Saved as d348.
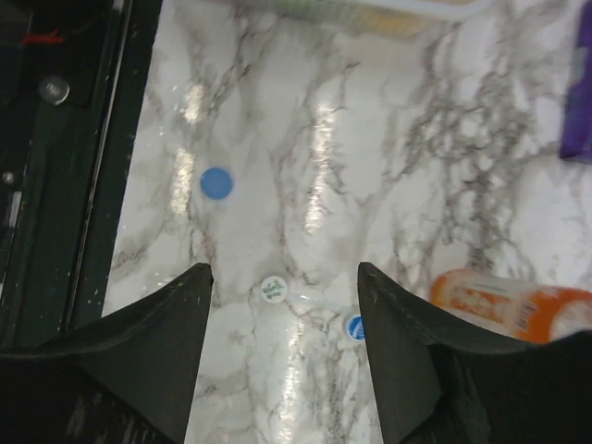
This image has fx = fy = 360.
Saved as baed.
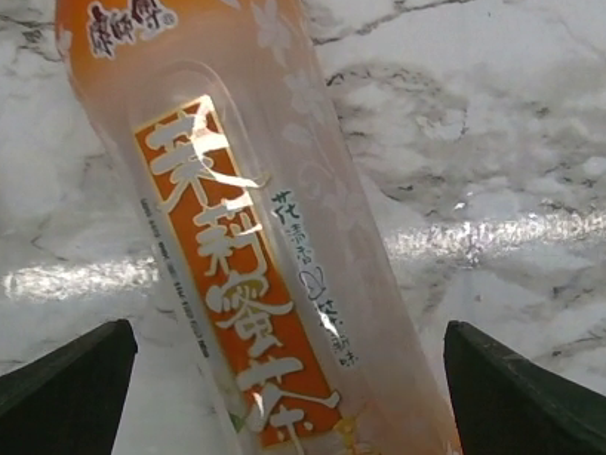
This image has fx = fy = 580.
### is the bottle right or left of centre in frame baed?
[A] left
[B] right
A

